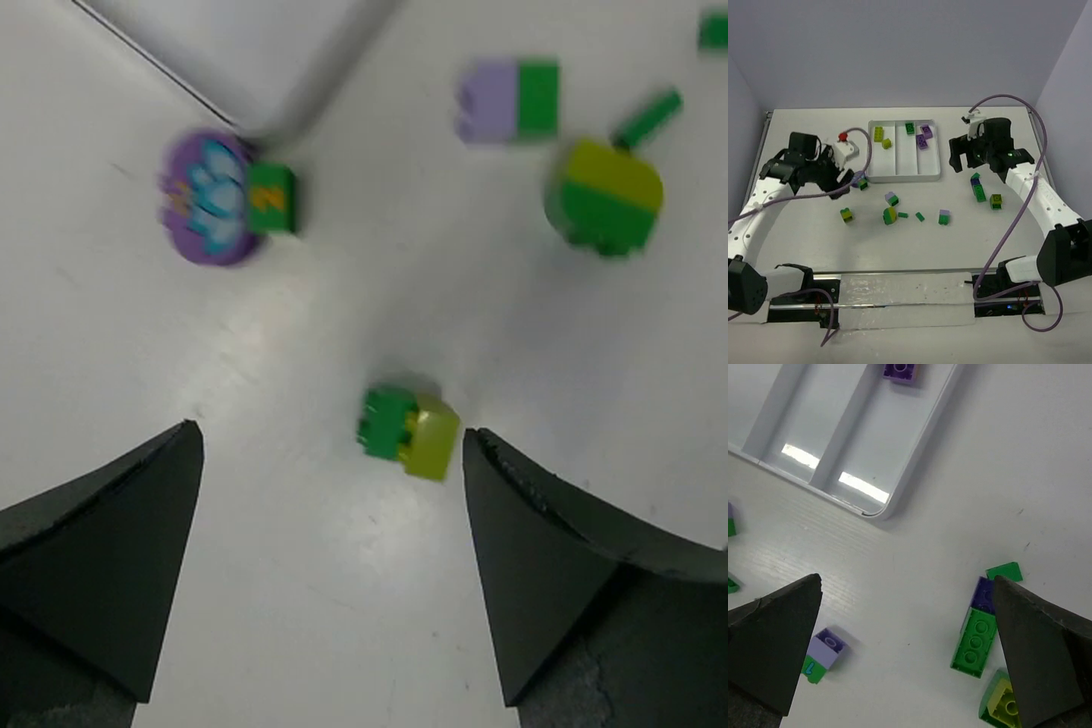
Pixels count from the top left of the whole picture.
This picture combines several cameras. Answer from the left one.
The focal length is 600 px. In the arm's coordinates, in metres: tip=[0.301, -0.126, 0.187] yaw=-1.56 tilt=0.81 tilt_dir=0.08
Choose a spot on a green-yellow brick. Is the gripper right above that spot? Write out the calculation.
Green-yellow brick: pixel (407, 432)
Spot straight below the gripper: (369, 378)
Gap right in the image ≈ 0.021 m
Gap up in the image ≈ -0.023 m
Image right, in the arm's axes = (cos(yaw), sin(yaw)) = (cos(-1.56), sin(-1.56)) = (0.011, -1.000)
Image up, in the arm's axes = (-sin(yaw), cos(yaw)) = (1.000, 0.011)
Move = gap right × image right + gap up × image up = 0.021 × (0.011, -1.000) + (-0.023) × (1.000, 0.011) = (-0.023, -0.021) m
Target = tip + move = (0.301, -0.126) + (-0.023, -0.021) = (0.278, -0.147) m
Length of the move = √((-0.023)² + (-0.021)²) = 0.031 m
Lined up (within 0.02 m)? 0.031 ≥ 0.02, so no
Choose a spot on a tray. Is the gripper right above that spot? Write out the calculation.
Tray: pixel (265, 61)
Spot straight below the gripper: (369, 378)
Gap right in the image ≈ -0.051 m
Gap up in the image ≈ 0.159 m
Image right, in the arm's axes = (cos(yaw), sin(yaw)) = (cos(-1.56), sin(-1.56)) = (0.011, -1.000)
Image up, in the arm's axes = (-sin(yaw), cos(yaw)) = (1.000, 0.011)
Move = gap right × image right + gap up × image up = -0.051 × (0.011, -1.000) + 0.159 × (1.000, 0.011) = (0.158, 0.053) m
Target = tip + move = (0.301, -0.126) + (0.158, 0.053) = (0.459, -0.073) m
Length of the move = √(0.158² + 0.053²) = 0.167 m
Lined up (within 0.02 m)? 0.167 ≥ 0.02, so no
